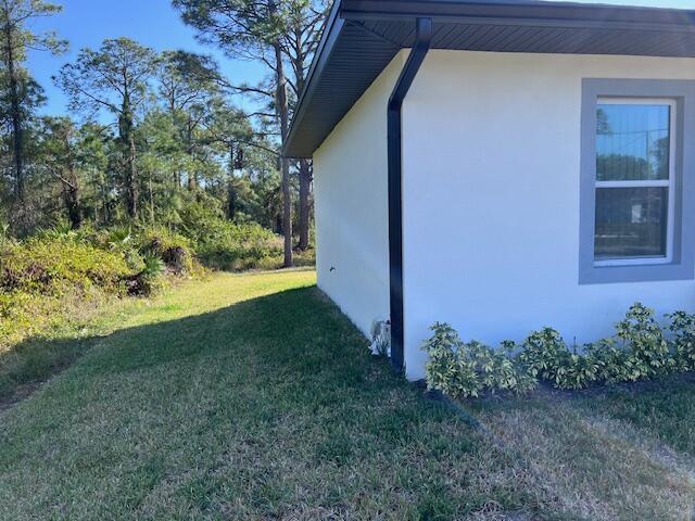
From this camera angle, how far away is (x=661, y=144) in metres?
4.33

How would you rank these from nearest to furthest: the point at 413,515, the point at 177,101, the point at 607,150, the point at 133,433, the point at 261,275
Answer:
the point at 413,515 < the point at 133,433 < the point at 607,150 < the point at 261,275 < the point at 177,101

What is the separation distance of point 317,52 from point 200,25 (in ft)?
52.9

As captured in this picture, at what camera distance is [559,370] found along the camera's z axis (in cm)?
372

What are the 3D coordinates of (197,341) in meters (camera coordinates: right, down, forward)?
(-1.96, 1.05, 6.11)

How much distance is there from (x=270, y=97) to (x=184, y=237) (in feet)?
25.5

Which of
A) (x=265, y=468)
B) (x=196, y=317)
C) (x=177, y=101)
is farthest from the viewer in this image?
(x=177, y=101)

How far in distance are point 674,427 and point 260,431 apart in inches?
108

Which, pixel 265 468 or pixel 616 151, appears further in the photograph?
pixel 616 151

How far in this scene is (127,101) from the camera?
910 inches

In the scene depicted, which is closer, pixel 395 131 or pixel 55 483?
pixel 55 483

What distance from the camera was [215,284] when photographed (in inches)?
530

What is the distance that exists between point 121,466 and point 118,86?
24863 millimetres

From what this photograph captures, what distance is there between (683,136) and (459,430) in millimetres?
3375

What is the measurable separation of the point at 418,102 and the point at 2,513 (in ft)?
12.7

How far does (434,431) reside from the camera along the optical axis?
10.1 feet

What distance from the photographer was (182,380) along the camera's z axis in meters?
4.55

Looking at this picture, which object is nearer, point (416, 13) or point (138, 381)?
point (416, 13)

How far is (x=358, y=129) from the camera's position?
566cm

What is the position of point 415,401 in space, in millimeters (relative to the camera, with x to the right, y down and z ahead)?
(518, 1074, 3590)

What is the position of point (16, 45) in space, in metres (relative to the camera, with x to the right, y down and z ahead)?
(-14.69, -9.57, 20.88)

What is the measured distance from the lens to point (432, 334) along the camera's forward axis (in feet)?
13.2

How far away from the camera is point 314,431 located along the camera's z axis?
10.5 feet
